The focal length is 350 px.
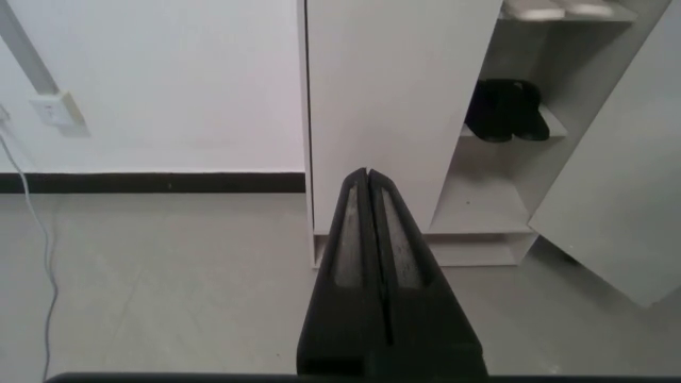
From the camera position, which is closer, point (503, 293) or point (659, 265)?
point (659, 265)

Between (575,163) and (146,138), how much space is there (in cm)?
91.9

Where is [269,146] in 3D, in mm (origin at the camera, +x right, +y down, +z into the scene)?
(-175, -123, 877)

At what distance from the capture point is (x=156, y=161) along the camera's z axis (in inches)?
35.23

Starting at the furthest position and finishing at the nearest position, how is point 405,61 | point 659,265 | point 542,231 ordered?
point 542,231 > point 659,265 > point 405,61

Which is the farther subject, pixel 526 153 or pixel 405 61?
pixel 526 153

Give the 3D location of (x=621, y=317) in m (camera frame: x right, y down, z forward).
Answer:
(0.633, 0.274, 0.775)

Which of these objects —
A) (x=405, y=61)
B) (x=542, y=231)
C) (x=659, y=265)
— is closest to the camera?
(x=405, y=61)

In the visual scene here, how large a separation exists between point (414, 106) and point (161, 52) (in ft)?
1.75

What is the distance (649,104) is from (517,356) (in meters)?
0.52

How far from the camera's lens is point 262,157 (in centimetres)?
90.0

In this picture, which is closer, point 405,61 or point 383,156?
point 405,61

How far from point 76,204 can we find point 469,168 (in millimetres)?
1030

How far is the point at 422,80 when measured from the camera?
484 millimetres

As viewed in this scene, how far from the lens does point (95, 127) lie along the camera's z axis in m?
0.82

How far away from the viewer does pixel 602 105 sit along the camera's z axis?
544 millimetres

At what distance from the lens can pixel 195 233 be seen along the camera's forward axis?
873 millimetres

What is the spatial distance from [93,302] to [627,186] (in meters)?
1.05

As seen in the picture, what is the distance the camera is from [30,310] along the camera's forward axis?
2.430 feet

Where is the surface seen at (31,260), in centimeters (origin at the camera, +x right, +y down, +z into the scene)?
(-72.7, 15.3, 81.8)

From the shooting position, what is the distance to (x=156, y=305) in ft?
2.46

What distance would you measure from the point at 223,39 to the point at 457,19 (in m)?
0.47

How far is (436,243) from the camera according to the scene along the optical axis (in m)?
0.85
